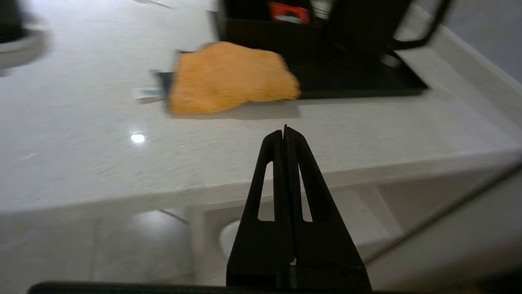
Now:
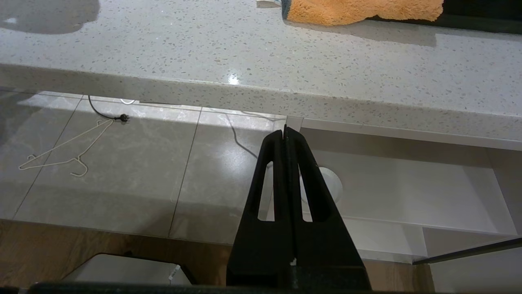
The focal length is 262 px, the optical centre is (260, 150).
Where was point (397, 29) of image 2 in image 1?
[269, 106]
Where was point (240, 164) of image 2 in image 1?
[159, 229]
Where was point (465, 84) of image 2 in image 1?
[328, 146]
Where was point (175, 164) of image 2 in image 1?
[79, 251]
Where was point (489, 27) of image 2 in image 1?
[335, 95]
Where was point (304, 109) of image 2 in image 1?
[201, 199]
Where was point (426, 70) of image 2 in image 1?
hidden
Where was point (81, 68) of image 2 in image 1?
out of view
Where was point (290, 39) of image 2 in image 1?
[175, 134]
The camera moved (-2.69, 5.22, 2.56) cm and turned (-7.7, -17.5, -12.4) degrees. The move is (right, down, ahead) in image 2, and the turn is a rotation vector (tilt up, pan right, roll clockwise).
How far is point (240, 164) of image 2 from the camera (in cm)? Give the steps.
Match in image 1: (159, 229)
Lens distortion: small
Without the rotation = (159, 229) rotated by (7.7, 17.5, 12.4) degrees = (235, 175)
Disparity in y = 175 − 164 = 11 px
Pixels from centre = 175 − 150 = 25 px
Depth = (focal length × move down − pixels from centre × move ahead) ÷ disparity = (262 × 5.22 − 25 × 2.56) ÷ 11 = (1367.64 − 64) ÷ 11 = 1303.64 ÷ 11 = 118.5 cm
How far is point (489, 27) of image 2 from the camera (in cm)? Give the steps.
Match in image 1: (335, 95)
Lens distortion: too large to triangulate
Depth ≈ 30.5 cm
